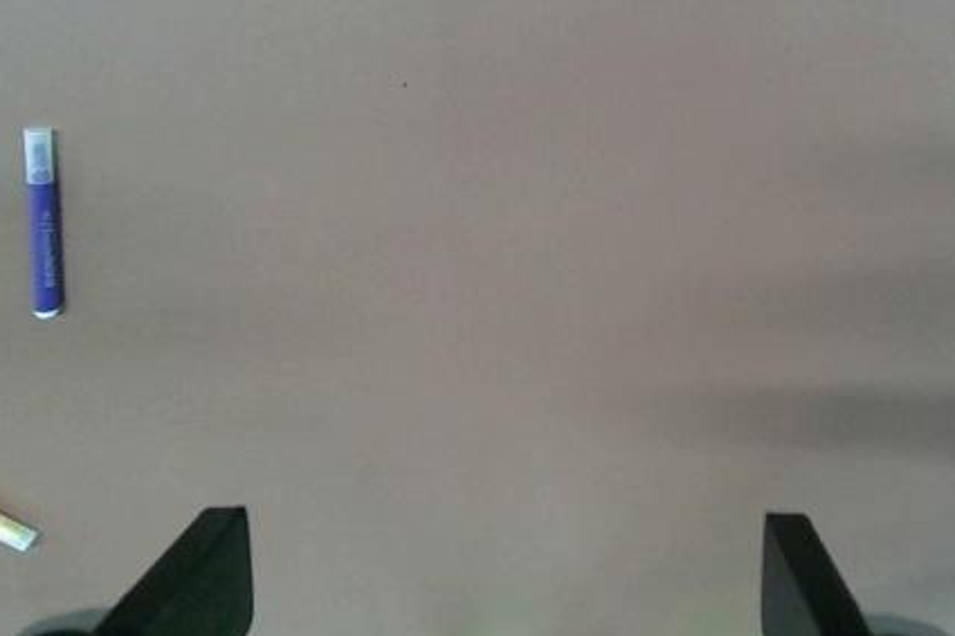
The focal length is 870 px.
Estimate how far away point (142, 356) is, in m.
0.604
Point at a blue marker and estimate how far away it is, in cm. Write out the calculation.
Pixel: (46, 273)
Endpoints: (39, 128), (49, 317)
Size in the image = sqrt((49 - 39)**2 + (317 - 128)**2) = 189 px
True size ~ 12.9 cm
Depth = focal length * true size / size in the image = 870 * 12.9 / 189 = 59.4 cm
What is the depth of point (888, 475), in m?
0.619
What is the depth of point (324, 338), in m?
0.597
